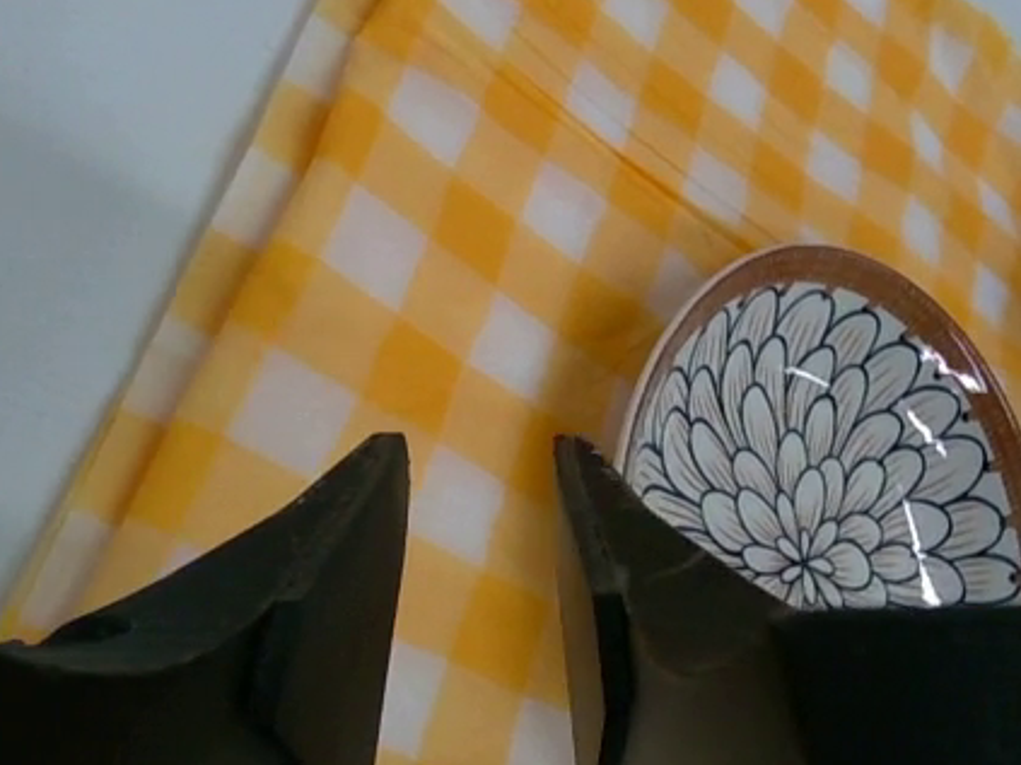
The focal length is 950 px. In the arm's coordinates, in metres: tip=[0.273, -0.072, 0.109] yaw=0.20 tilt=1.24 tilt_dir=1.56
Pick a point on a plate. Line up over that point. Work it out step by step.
Plate: at (838, 457)
Spot straight below the gripper: (290, 518)
Gap right in the image ~ 0.197 m
Gap up in the image ~ 0.031 m
Image right, in the arm's axes = (cos(yaw), sin(yaw)) = (cos(0.20), sin(0.20)) = (0.980, 0.199)
Image up, in the arm's axes = (-sin(yaw), cos(yaw)) = (-0.199, 0.980)
Move = gap right * image right + gap up * image up = 0.197 * (0.980, 0.199) + 0.031 * (-0.199, 0.980) = (0.187, 0.070) m
Target = tip + move = (0.273, -0.072) + (0.187, 0.070) = (0.460, -0.002) m
Length of the move = sqrt(0.187**2 + 0.070**2) = 0.200 m
Lined up to begin with (within 0.02 m)? 0.200 >= 0.02, so no
